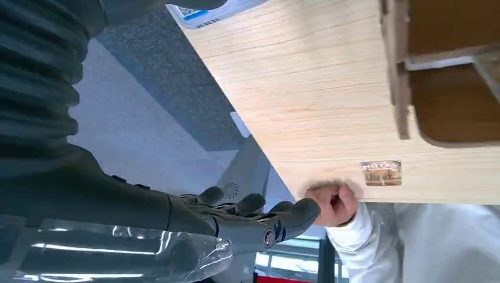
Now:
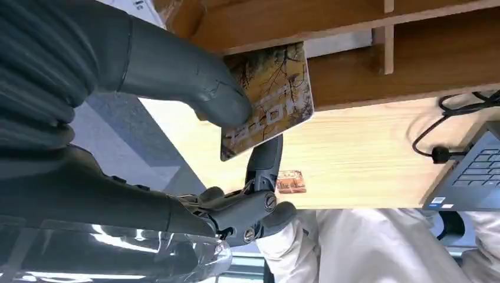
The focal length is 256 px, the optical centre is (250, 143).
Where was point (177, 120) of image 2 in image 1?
[260, 107]
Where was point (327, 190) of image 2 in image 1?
[429, 183]
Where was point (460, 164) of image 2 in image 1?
out of view
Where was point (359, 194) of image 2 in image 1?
[473, 188]
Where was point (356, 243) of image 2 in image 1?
[447, 239]
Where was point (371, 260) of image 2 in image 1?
[470, 262]
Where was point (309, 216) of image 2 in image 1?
[385, 206]
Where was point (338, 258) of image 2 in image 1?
[424, 255]
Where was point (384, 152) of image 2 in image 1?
out of view
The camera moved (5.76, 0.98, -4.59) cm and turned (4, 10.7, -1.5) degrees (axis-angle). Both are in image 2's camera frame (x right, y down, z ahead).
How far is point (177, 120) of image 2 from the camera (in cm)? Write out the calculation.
In image 1: (260, 107)
Lens distortion: small
With the camera's turn undone = (260, 107) rotated by (-4, -10.7, 1.5) degrees = (213, 125)
Disparity in x = 213 - 177 = 36 px
Pixels from centre = 213 - 250 = -37 px
Depth = (focal length * move right - pixels from centre * move ahead) / disparity = (256 * 5.76 - (-37) * (-4.59)) / 36 = (1474.56 - 169.83) / 36 = 1304.73 / 36 = 36.2 cm
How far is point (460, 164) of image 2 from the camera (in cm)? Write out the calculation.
In image 1: out of view, so can't triangulate
Depth by eye ~ 36.5 cm
